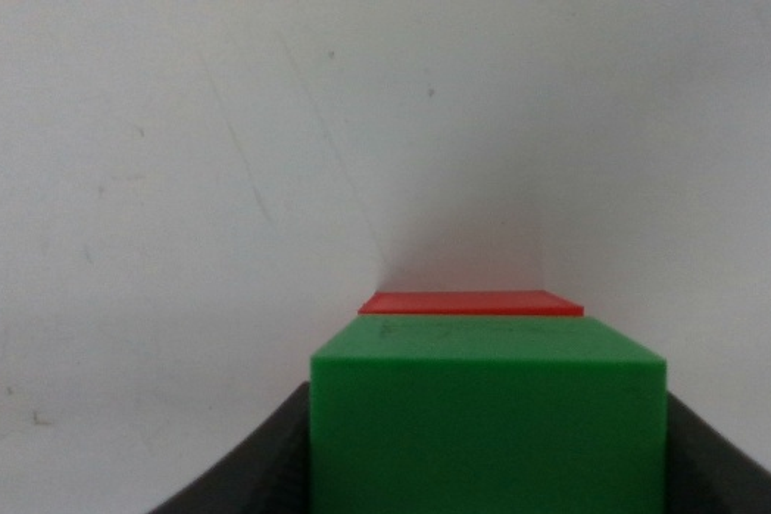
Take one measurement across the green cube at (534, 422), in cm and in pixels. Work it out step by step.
Real span ≈ 5.0 cm
Endpoints: (311, 422), (664, 422)
Span in pixels = 664 − 311 = 353 px
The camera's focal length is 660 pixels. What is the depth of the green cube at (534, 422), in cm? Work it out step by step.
Distance = focal length × real span / span in pixels = 660 × 5.0 / 353 = 9.3 cm
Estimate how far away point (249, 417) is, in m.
0.185
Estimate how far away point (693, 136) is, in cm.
19.1
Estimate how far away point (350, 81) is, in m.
0.185
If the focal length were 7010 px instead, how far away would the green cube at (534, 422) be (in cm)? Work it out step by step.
Distance = focal length × real span / span in pixels = 7010 × 5.0 / 353 = 99.3 cm
